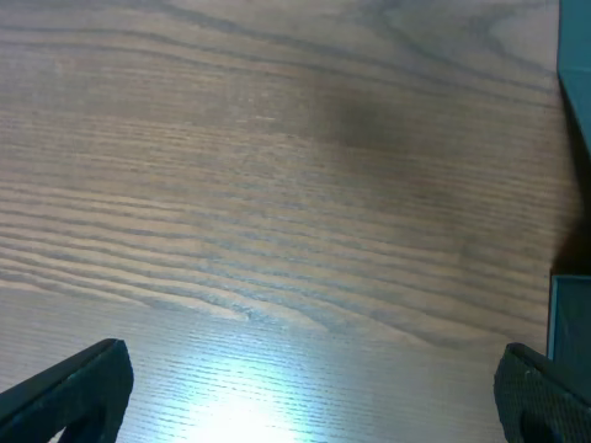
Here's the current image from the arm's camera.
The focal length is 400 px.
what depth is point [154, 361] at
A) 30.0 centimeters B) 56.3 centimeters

A)

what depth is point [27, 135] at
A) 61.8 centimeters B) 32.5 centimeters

B)

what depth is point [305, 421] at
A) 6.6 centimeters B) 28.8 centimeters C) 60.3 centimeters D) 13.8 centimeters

B)

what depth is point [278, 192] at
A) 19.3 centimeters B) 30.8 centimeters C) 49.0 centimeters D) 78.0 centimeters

B)

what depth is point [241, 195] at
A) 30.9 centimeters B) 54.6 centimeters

A)

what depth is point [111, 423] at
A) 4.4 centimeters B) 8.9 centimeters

B)

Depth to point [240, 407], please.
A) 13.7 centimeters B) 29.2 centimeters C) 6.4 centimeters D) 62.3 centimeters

B)

